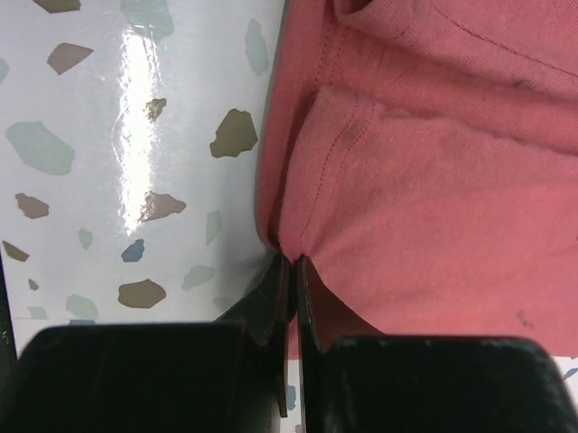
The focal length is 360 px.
Tell me if point (81, 328) is farther away than point (148, 158). Answer in JSON. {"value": false}
So how far away from us is point (385, 103) in this picture, in inches? Answer in JSON. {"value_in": 5.2}
Find the distance between point (385, 103) and point (241, 250). In inches, please. Answer in JSON. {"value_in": 3.2}
Which is the more faraway one, point (241, 250) or point (205, 96)? Answer in JSON. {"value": "point (241, 250)"}
